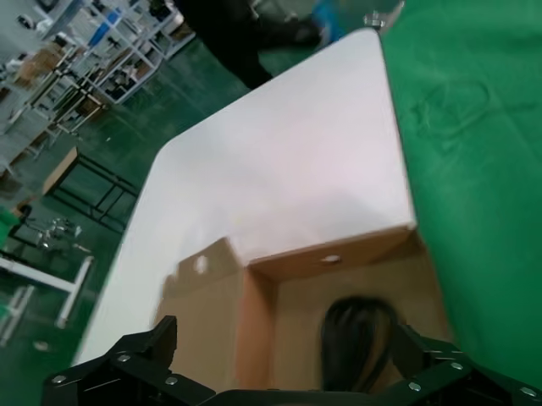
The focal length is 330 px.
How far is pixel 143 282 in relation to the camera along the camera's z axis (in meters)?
0.53

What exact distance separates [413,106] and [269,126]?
23.1cm

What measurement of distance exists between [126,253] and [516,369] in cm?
57.5

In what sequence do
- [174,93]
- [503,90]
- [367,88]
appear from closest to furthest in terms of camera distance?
[503,90]
[367,88]
[174,93]

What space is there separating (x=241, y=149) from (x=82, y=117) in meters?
3.05

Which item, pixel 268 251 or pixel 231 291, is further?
pixel 268 251

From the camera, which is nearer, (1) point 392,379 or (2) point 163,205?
(1) point 392,379

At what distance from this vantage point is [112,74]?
8.865ft

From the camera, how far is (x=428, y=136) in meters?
0.36

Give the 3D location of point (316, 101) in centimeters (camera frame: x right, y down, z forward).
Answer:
(7.3, -15.3, 51.0)

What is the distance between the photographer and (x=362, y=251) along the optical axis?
0.30 metres

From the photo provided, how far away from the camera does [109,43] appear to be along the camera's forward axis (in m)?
2.56

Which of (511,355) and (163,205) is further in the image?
(163,205)

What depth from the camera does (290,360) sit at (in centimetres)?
31.8

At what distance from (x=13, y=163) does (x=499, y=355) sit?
4.55 metres

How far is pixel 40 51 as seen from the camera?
265.4cm

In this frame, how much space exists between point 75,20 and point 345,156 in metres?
2.89

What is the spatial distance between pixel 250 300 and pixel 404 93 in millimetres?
315

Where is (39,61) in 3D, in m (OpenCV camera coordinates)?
(-1.892, -1.154, 2.707)

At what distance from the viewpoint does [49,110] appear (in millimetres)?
2973

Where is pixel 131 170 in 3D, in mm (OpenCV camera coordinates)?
(-1098, -246, 2653)

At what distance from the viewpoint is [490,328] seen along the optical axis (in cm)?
24.7

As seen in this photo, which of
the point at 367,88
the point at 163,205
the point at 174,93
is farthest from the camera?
the point at 174,93
